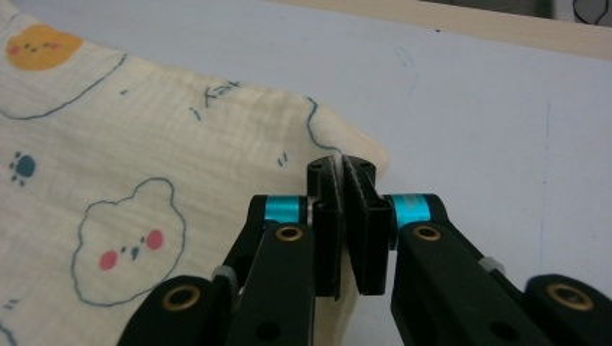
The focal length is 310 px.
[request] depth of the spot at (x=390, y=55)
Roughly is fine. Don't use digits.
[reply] Twenty centimetres
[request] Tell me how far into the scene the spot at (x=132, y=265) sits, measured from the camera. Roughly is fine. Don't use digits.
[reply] Fourteen centimetres
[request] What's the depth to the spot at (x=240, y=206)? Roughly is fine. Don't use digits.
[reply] Fourteen centimetres
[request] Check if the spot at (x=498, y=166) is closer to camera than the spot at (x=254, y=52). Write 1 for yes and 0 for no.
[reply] 1
